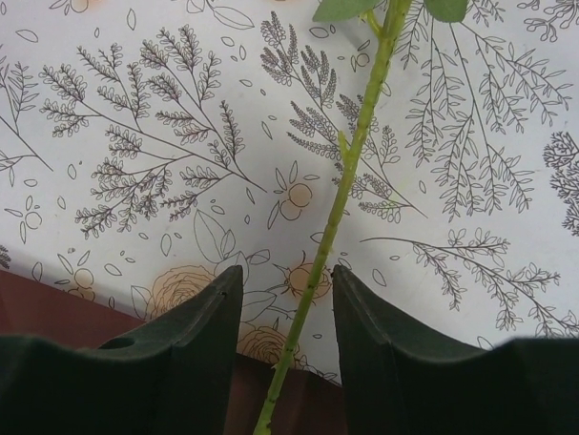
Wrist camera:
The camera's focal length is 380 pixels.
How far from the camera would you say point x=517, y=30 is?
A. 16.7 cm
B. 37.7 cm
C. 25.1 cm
A. 16.7 cm

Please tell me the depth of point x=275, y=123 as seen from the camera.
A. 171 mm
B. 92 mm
A. 171 mm

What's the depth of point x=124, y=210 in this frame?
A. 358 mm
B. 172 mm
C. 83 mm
B. 172 mm

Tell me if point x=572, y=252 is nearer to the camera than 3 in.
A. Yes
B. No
B. No

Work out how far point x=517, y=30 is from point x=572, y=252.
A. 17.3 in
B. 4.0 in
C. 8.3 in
B. 4.0 in

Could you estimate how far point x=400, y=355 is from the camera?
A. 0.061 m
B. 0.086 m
A. 0.061 m

